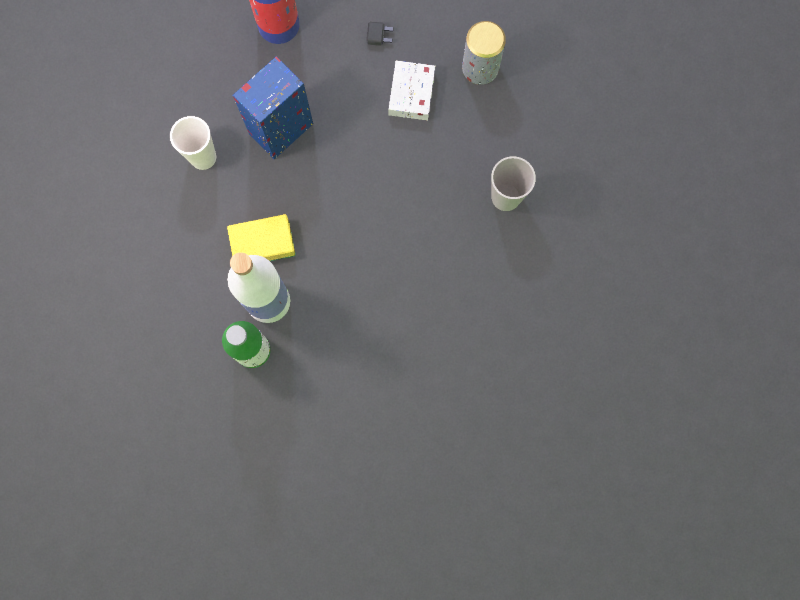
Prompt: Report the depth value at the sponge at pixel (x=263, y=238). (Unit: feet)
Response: 5.5 ft

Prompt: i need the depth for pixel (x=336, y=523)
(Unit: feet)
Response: 5.3 ft

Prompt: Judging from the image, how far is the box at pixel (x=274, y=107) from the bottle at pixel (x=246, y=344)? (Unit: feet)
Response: 1.2 ft

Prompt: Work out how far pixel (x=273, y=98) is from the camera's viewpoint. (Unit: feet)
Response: 5.1 ft

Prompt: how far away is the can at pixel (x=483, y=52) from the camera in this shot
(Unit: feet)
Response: 5.4 ft

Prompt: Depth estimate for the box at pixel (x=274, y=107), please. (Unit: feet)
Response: 5.1 ft

